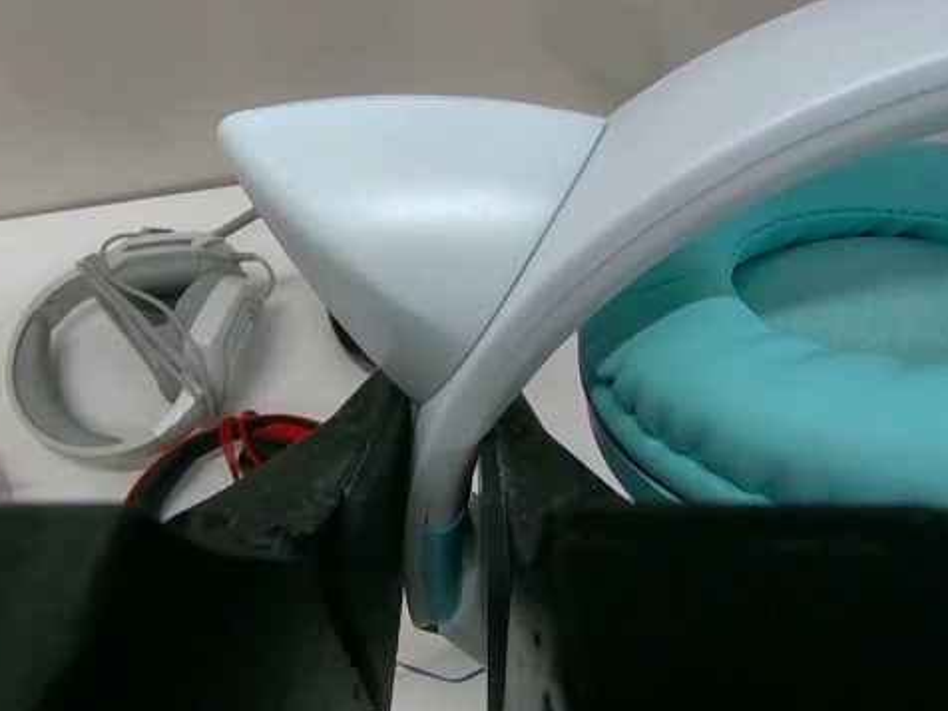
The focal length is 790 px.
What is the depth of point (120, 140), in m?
0.699
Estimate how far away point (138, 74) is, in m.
0.645
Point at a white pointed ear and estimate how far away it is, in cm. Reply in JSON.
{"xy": [409, 204], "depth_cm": 10.1}
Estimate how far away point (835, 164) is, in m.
0.083
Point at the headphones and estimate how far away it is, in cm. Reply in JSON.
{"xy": [174, 289], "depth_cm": 62.3}
